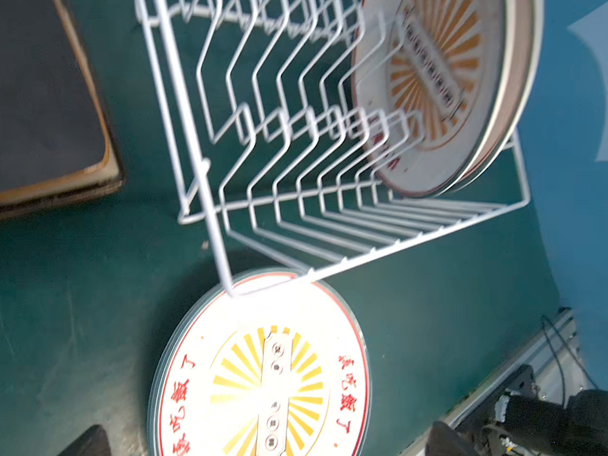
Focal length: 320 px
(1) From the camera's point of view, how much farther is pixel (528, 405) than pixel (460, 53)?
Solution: About 19.6 centimetres further away.
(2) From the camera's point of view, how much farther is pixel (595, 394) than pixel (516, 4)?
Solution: About 21.2 centimetres further away.
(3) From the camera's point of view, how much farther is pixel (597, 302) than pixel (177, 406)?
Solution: About 43.5 centimetres further away.
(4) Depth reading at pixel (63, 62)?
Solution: 17.2 centimetres, roughly.
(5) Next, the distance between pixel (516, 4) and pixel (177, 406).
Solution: They're about 30.7 centimetres apart.
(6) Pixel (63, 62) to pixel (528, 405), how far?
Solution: About 59.7 centimetres apart.
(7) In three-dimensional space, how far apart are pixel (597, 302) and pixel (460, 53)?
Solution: 62.4 centimetres
